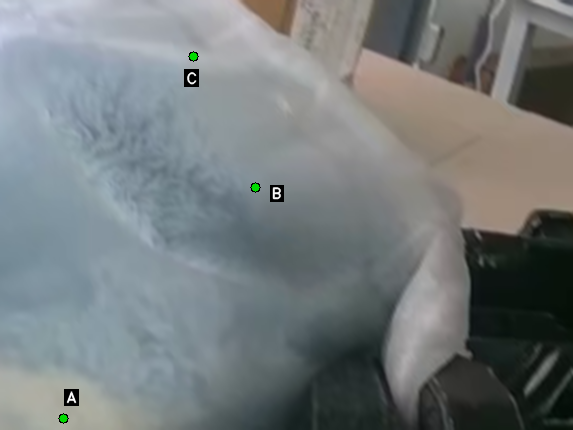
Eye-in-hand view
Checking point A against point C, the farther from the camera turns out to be point C.
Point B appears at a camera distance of 9.4 cm.
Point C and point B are 2.1 cm apart.
